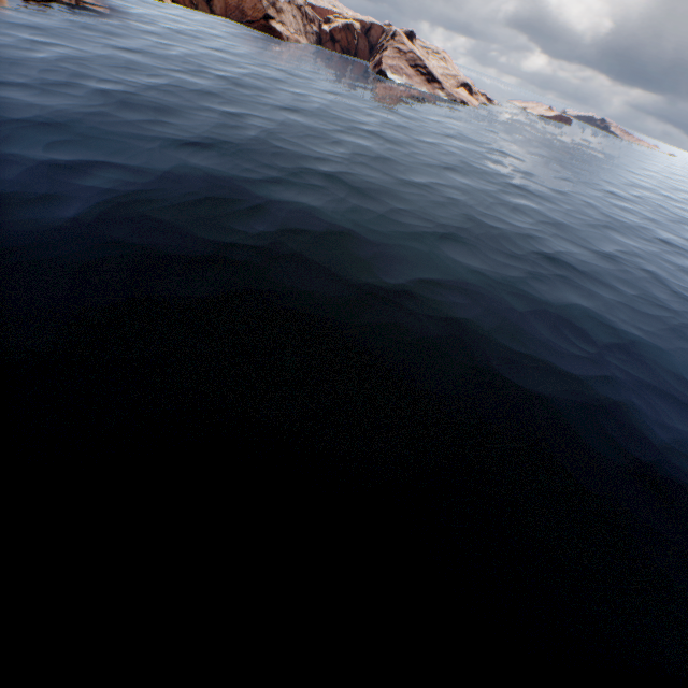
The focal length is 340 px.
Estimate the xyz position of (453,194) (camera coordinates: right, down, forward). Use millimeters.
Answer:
(10794, -14835, 34031)

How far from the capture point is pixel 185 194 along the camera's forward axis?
66.1 feet

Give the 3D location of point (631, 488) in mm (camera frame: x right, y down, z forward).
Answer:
(11063, 5563, 13234)

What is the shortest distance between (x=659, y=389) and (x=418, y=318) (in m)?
14.0

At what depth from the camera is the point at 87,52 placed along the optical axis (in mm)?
35438

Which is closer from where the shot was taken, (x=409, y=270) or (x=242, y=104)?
(x=409, y=270)

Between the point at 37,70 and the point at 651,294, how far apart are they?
5399 cm

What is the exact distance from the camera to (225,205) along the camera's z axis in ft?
67.1

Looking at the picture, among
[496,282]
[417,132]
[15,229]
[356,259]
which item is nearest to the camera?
[15,229]

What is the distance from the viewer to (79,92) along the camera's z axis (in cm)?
2692

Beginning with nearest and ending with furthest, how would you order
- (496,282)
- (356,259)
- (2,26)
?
(356,259) → (496,282) → (2,26)

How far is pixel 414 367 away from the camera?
1485 centimetres

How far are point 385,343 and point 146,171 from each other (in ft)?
59.4

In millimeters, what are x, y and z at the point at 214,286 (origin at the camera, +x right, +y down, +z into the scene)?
(-5666, -2516, 15047)

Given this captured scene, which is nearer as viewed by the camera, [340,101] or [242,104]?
[242,104]

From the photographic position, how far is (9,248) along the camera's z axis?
13500 millimetres

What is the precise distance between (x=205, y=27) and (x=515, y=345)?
299 ft

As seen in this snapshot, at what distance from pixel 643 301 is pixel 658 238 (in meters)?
25.4

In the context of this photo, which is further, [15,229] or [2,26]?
[2,26]

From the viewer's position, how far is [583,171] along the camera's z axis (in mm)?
67125

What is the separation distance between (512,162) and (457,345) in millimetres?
51377

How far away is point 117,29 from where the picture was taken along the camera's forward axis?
1845 inches

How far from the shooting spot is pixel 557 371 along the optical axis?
17.4 metres
